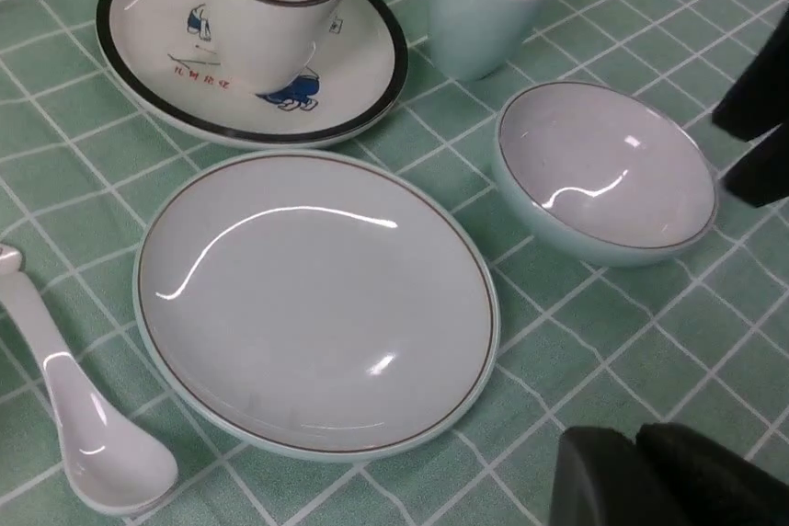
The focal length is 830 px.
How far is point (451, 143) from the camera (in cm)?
51.8
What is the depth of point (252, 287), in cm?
42.0
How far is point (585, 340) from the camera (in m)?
0.447
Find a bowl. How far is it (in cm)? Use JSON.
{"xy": [600, 169], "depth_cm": 51.8}
